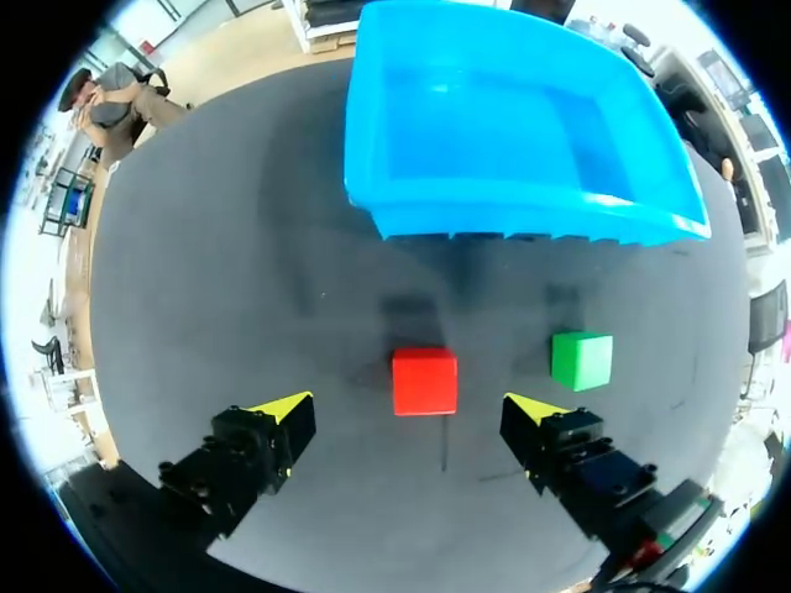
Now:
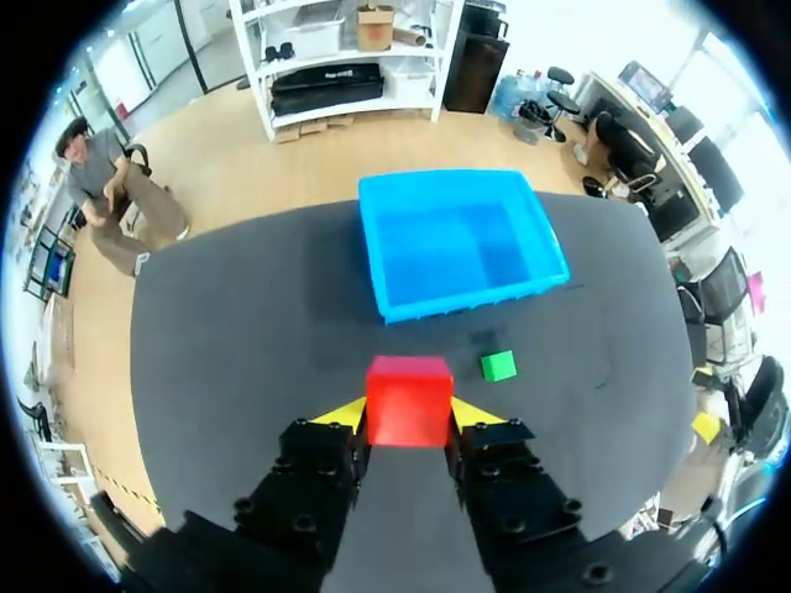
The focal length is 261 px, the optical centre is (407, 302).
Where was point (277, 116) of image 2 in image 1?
[312, 28]
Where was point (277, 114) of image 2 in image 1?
[312, 25]
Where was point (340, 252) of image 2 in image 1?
[327, 118]
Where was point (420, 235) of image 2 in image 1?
[470, 102]
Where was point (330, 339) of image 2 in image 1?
[281, 257]
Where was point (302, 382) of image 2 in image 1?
[232, 329]
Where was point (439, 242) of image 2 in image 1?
[502, 118]
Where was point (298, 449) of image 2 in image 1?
on the gripper
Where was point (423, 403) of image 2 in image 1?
moved
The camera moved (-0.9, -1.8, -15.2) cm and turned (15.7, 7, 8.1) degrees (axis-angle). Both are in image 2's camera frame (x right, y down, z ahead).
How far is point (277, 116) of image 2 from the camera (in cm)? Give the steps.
In image 1: (312, 28)
Lens distortion: too large to triangulate
Estimated depth: about 118.6 cm
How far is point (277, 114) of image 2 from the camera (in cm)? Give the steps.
In image 1: (312, 25)
Lens distortion: too large to triangulate
Estimated depth: about 115.9 cm
